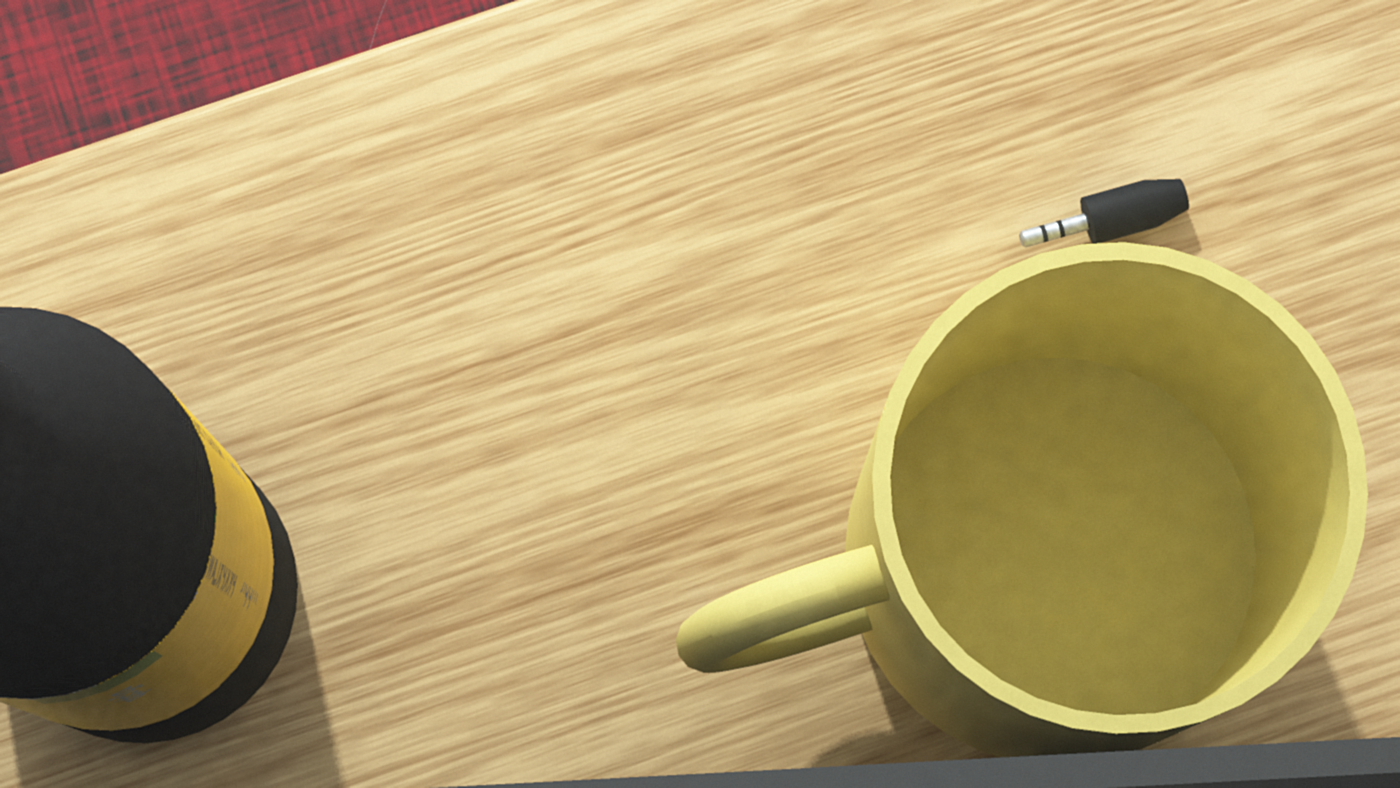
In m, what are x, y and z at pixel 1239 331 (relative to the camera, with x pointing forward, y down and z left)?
(0.584, -0.011, -0.095)

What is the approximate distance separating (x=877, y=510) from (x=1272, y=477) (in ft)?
0.336

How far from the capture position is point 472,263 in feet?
2.184

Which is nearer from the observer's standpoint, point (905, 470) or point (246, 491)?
point (246, 491)

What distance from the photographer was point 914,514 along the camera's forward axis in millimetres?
653

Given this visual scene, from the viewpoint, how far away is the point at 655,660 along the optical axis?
653 millimetres

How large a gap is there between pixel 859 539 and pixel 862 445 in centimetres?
5.6

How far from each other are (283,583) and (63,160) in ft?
0.338

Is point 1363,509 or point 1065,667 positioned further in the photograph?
point 1065,667

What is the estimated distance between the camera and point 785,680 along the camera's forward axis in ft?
2.139

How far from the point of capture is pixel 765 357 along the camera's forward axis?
663 mm

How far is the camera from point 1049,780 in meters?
0.430

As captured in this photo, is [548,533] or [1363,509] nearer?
[1363,509]

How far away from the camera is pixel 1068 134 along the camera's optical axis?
0.671 metres

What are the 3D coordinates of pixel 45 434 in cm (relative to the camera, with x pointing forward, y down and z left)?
(47.3, 0.6, 9.3)

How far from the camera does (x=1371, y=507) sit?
658mm

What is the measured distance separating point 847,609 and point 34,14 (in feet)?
3.346

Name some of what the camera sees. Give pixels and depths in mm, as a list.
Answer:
- mug [1083,510]: 654 mm
